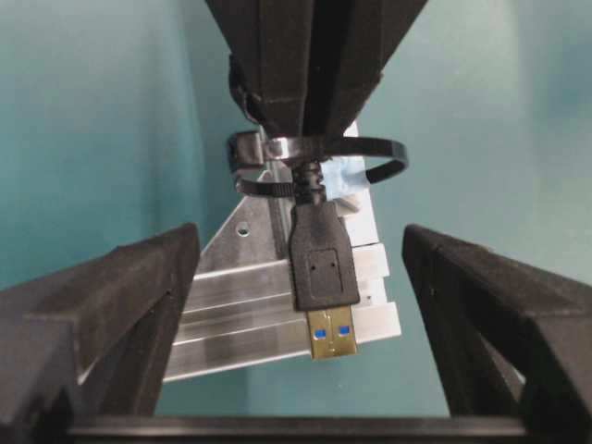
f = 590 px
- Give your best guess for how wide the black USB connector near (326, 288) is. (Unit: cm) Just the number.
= 1.5
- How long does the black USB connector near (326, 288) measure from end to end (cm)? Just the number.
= 3.9
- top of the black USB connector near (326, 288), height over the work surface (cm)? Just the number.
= 6.4
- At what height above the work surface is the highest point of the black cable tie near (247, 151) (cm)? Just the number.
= 9.5
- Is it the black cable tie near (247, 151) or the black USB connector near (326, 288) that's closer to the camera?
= black cable tie
